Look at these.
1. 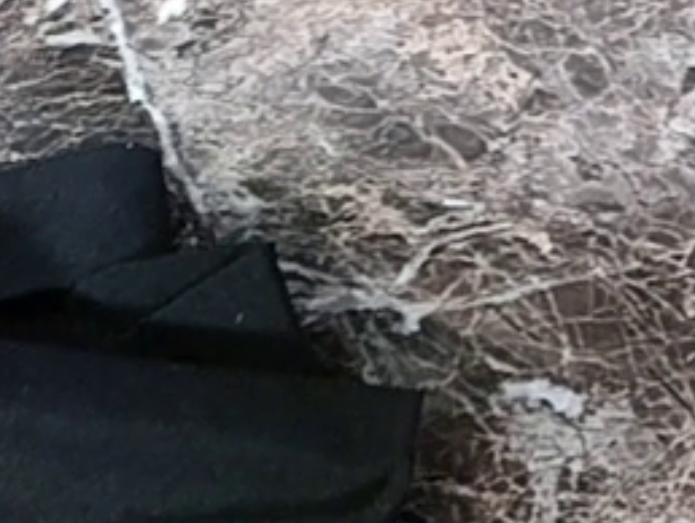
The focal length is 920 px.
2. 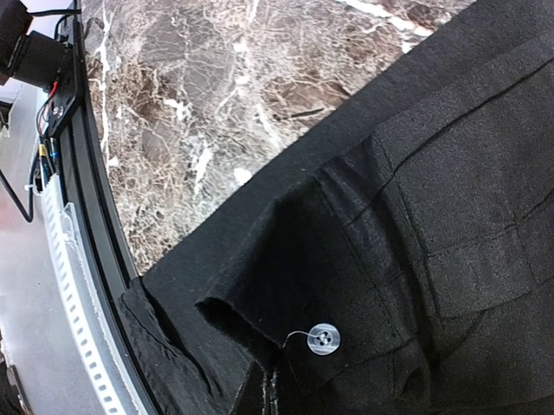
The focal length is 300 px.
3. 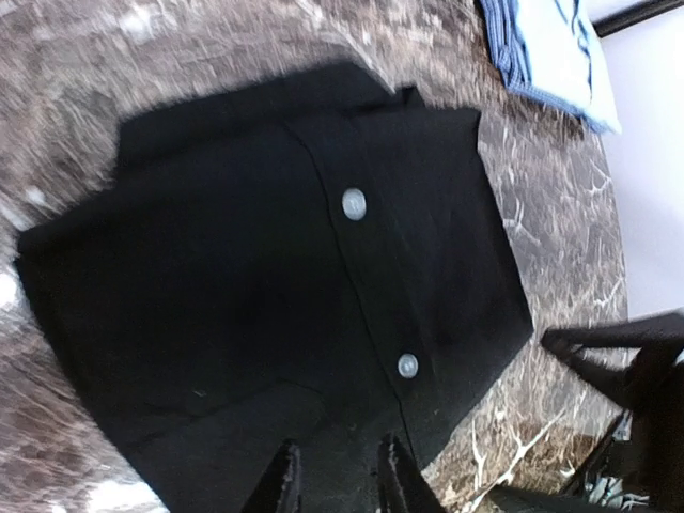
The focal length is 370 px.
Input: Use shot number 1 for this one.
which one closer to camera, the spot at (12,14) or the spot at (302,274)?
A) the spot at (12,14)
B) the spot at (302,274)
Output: B
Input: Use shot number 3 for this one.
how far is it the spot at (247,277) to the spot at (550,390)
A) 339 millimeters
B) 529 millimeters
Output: A
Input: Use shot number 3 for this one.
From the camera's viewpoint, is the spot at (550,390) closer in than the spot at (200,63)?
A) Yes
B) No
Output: B
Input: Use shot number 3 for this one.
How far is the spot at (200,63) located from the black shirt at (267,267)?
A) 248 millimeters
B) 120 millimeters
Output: B
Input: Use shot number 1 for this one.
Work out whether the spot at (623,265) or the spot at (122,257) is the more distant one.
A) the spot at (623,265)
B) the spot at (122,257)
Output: B
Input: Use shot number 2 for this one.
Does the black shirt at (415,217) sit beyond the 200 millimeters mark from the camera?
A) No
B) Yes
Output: A
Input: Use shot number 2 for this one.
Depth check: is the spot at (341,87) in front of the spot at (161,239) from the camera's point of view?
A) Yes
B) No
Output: A
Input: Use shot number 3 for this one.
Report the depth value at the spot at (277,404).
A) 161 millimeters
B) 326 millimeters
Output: A
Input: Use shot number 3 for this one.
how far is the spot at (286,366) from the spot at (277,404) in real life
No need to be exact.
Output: 19 millimeters
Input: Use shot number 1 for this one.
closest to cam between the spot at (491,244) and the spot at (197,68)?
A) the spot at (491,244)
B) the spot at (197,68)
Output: A
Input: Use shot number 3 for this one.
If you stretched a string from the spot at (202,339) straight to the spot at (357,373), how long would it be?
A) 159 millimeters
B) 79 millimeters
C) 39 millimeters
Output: B
